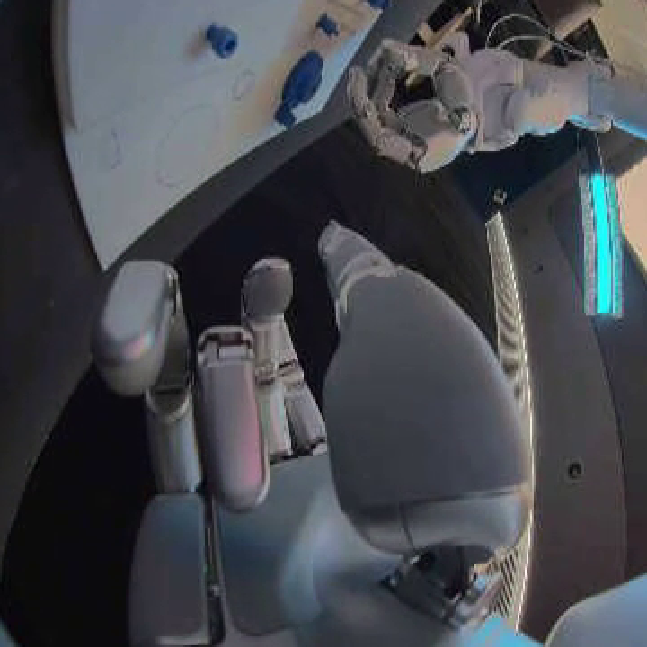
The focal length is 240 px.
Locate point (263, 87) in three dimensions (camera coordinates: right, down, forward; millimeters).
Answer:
(-60, -180, 185)

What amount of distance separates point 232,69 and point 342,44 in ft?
0.650

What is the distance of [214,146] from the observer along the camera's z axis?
191 mm

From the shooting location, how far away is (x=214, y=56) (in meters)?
0.111

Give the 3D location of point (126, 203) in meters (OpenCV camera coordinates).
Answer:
(-0.143, -0.067, 0.134)

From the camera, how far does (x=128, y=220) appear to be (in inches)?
5.73

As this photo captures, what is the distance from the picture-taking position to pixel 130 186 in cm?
12.6

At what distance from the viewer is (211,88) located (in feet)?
0.435

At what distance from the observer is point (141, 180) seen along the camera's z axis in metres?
0.134

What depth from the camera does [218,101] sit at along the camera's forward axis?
15.0 cm

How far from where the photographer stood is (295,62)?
0.192m

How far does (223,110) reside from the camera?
0.539 ft

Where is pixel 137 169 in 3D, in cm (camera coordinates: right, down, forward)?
(-12.8, -8.1, 12.4)
